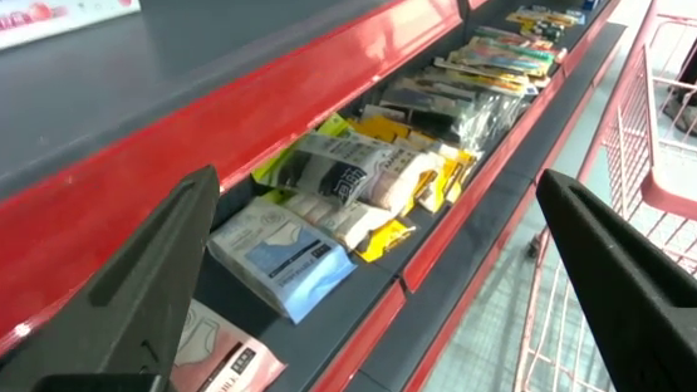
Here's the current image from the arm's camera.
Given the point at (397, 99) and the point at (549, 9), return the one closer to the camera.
Should be the point at (397, 99).
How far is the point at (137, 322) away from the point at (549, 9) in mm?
roughly 1603mm
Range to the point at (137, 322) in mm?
Looks like 80mm.
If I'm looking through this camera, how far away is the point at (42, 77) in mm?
It's 189mm away.
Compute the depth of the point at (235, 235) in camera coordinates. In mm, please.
The point at (235, 235) sits about 616mm away.
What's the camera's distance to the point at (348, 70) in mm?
Somewhere near 244mm.
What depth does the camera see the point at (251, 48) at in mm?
I'd say 200mm.
